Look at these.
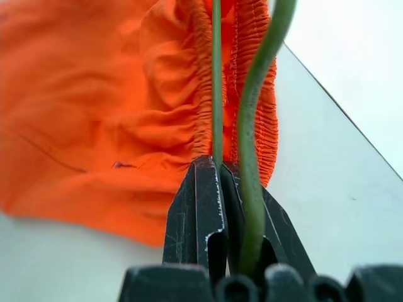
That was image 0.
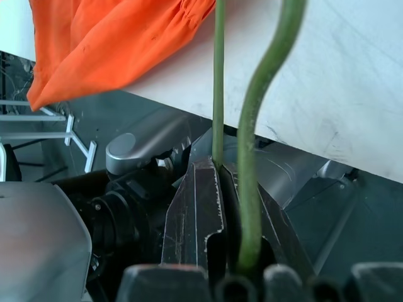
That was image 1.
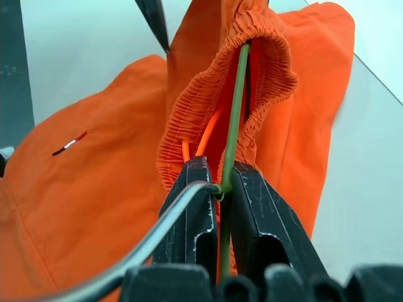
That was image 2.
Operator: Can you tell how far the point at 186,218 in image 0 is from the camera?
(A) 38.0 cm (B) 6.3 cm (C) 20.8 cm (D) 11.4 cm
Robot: (B)
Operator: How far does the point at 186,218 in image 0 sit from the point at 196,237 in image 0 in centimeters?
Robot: 0.6 cm.
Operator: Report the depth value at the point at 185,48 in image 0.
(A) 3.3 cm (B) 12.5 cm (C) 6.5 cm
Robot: (B)
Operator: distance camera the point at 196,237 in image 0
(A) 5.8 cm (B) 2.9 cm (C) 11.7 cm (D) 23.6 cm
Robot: (A)
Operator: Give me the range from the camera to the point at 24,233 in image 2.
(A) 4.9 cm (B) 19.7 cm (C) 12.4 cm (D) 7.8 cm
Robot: (B)
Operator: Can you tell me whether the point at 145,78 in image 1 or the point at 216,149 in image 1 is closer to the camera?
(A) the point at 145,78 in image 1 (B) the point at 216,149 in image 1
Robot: (B)
